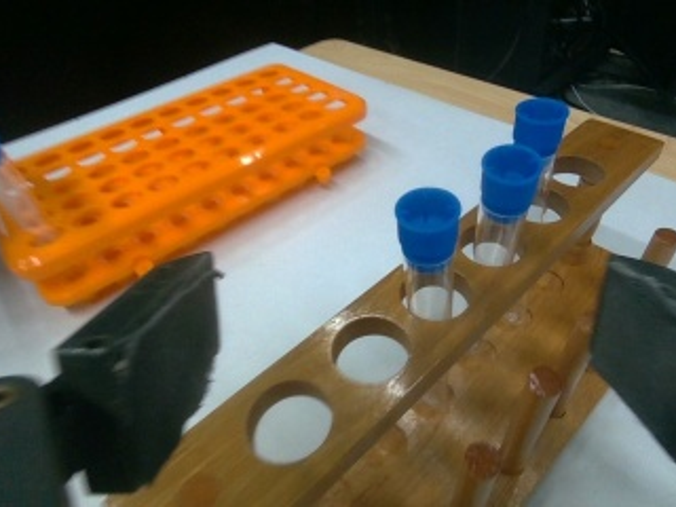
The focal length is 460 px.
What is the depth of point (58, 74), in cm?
90.5
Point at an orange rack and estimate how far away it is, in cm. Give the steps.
Location: (153, 182)
Edge pixels: (3, 251), (362, 104)
Apparent size = √((362 − 3)² + (251 − 104)²) = 388 px
Physical size ≈ 23.7 cm
Distance from the camera = focal length × physical size / apparent size = 460 × 23.7 / 388 = 28.1 cm
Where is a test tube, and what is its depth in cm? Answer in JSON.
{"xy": [429, 208], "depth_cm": 11.7}
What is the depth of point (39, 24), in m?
0.846
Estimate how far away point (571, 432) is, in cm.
18.2
